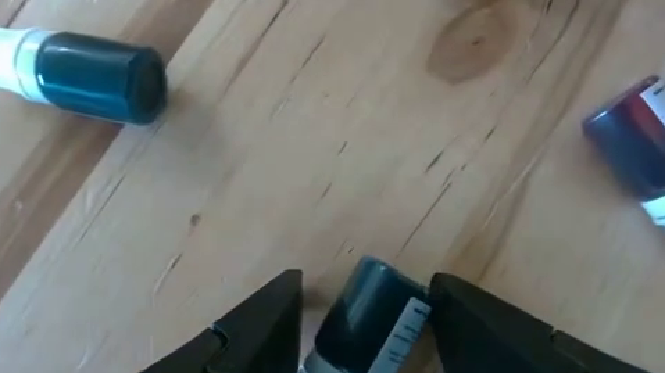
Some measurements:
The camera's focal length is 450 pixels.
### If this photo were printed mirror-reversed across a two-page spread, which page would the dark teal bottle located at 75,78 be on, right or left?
right

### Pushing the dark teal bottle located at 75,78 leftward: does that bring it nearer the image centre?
no

